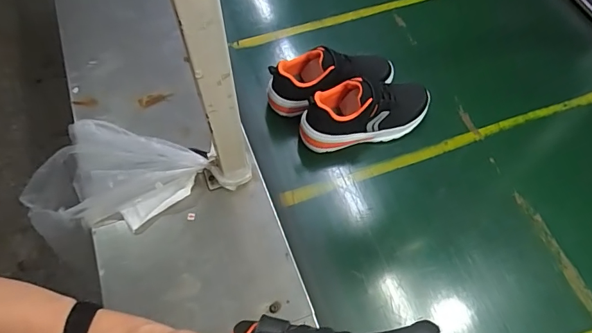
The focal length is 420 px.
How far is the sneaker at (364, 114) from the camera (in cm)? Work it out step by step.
Edges: (299, 125), (430, 100)
Physical size parallel to the image plane ≈ 22.8 cm
Apparent size = √((430 - 299)² + (125 - 100)²) = 133 px
Distance from the camera = focal length × physical size / apparent size = 420 × 22.8 / 133 = 72.0 cm
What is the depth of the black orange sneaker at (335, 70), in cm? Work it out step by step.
Edges: (268, 103), (390, 60)
Physical size parallel to the image plane ≈ 23.2 cm
Apparent size = √((390 - 268)² + (103 - 60)²) = 129 px
Distance from the camera = focal length × physical size / apparent size = 420 × 23.2 / 129 = 75.5 cm
